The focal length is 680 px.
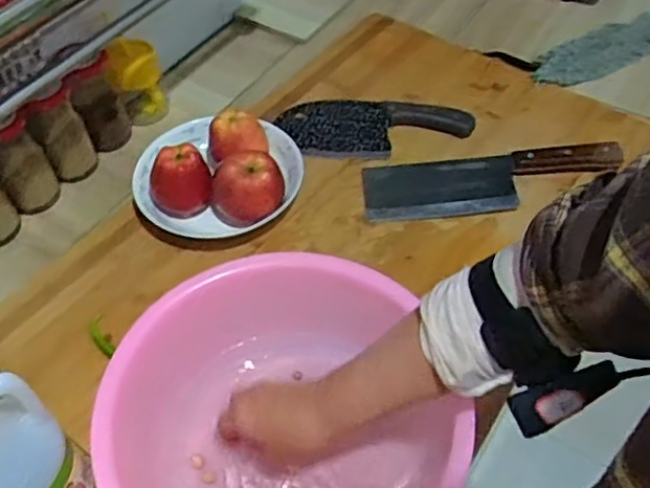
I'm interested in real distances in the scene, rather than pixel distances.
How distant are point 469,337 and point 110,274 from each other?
0.42 m

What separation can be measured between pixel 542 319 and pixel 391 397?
0.396ft

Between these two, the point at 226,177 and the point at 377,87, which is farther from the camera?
the point at 377,87

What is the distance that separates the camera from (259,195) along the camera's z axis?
0.69 meters

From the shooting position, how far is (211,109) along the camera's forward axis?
886mm

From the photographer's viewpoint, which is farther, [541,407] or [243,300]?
[243,300]

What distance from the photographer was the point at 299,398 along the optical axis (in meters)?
0.50

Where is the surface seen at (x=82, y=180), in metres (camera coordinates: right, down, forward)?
(-0.290, -0.076, 0.813)

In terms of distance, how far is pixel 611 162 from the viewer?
748mm

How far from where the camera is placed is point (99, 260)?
2.335 feet

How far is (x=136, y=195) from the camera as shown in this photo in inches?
29.02

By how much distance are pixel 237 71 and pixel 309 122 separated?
0.543 feet

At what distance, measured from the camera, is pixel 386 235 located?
71.8 centimetres

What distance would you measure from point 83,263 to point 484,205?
430mm

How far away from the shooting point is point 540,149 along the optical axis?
0.76 m

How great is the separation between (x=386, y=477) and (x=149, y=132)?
52.7cm

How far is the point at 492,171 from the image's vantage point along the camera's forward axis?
0.76 metres

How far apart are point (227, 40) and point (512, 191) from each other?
0.47 metres

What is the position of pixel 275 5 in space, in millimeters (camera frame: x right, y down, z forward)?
(-73, -352, 1005)

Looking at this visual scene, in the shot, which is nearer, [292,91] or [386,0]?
[292,91]

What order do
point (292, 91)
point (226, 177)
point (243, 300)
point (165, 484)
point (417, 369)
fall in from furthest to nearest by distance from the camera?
point (292, 91)
point (226, 177)
point (243, 300)
point (165, 484)
point (417, 369)

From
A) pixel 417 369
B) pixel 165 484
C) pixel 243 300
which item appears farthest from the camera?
pixel 243 300

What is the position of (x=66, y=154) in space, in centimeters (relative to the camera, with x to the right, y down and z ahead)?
(-30.2, -10.4, 79.3)
